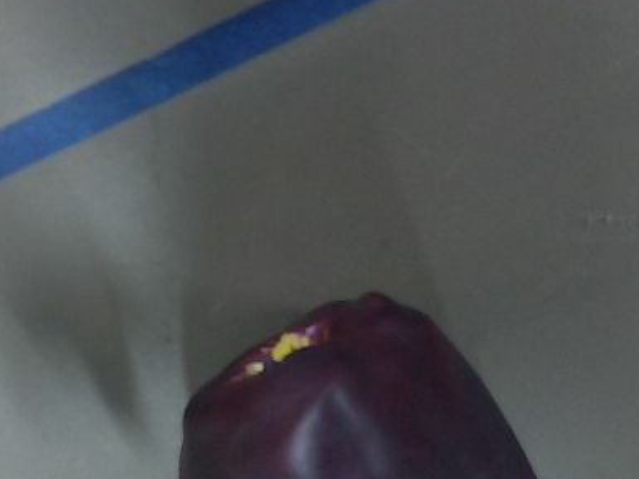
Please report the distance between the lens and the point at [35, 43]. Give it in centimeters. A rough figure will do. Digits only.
16
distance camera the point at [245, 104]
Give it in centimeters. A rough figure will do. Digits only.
17
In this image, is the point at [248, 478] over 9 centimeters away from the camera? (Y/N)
Y
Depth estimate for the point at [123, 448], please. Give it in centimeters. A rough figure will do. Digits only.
18
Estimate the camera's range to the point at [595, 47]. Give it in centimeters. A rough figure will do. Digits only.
18
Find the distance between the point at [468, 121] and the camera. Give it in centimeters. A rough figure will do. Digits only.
18
